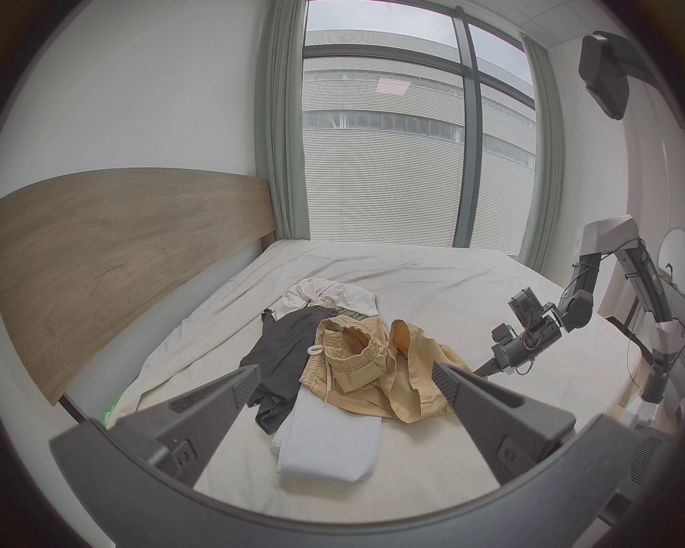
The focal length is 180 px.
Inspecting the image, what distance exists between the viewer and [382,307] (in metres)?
0.621

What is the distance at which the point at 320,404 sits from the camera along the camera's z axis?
28.6 cm

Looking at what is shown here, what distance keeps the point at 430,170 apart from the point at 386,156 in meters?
0.383

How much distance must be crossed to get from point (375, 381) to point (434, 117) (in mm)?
1834

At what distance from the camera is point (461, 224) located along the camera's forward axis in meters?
1.430

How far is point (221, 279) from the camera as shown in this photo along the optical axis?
75.8 cm

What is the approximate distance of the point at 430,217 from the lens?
146.4 cm

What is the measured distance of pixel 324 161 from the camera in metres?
1.301

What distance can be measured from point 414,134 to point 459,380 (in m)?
1.706

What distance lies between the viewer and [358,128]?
47.32 inches

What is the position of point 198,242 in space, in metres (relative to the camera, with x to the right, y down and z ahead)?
(-0.546, -0.120, 0.589)

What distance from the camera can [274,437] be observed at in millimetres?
218

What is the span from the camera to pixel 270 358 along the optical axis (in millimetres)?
357

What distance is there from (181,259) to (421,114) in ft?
6.000

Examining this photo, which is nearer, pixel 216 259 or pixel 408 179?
pixel 216 259

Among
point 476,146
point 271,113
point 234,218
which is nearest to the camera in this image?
point 234,218

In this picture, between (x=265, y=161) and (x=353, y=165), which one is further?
(x=353, y=165)

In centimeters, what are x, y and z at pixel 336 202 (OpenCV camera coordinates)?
(-4.8, -57.5, 141.8)

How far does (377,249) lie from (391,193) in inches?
20.71

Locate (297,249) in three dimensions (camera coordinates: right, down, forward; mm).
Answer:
(-289, -161, 1179)

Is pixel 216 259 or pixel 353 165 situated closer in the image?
pixel 216 259

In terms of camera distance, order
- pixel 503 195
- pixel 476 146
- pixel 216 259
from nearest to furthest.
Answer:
pixel 216 259 < pixel 476 146 < pixel 503 195

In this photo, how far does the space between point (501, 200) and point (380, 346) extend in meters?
1.842
